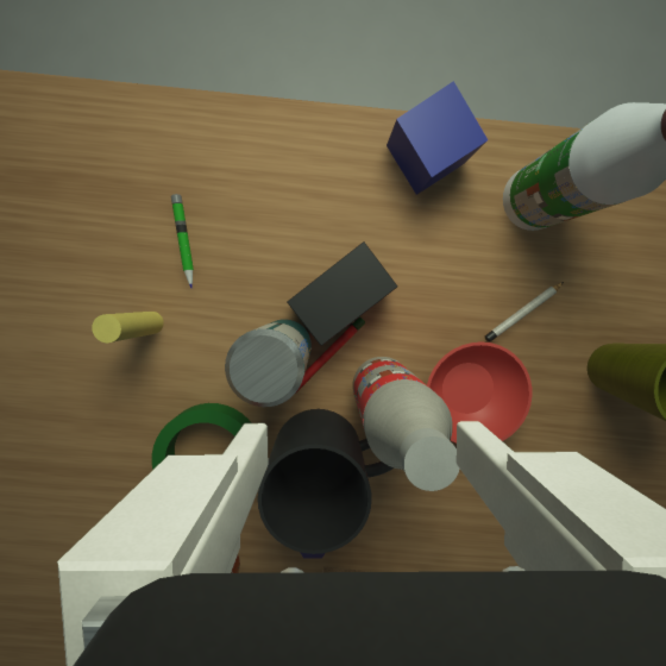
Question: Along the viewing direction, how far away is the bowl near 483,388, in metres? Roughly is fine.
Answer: 0.39 metres

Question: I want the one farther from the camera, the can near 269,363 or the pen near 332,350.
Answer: The pen

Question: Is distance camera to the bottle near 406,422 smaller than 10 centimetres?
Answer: No

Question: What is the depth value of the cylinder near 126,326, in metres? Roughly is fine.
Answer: 0.31 metres

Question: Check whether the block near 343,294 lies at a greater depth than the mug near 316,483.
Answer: No

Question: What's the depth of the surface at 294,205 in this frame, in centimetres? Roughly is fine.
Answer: 38 centimetres

